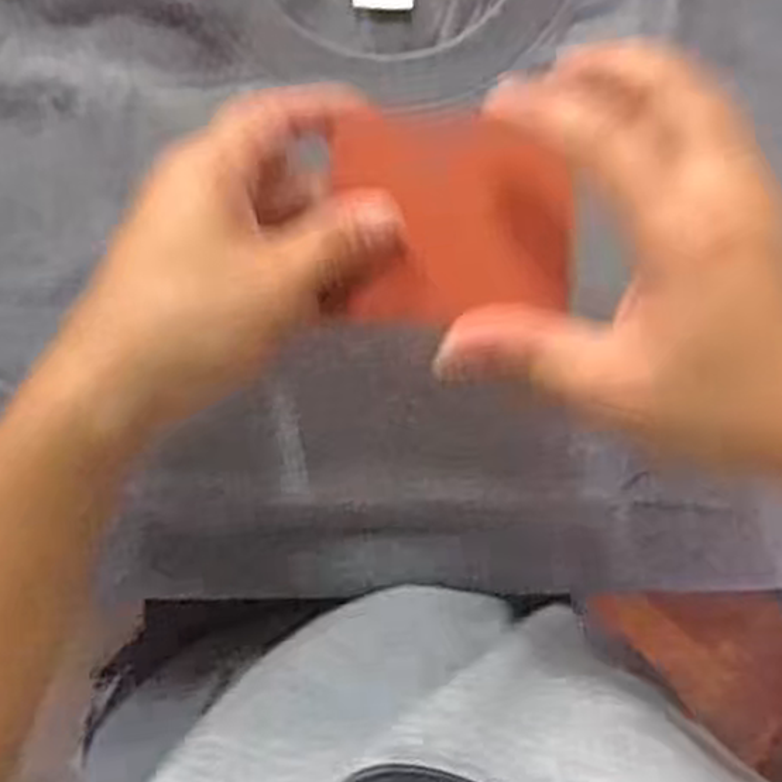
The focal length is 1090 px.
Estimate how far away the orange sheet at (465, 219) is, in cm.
39.1
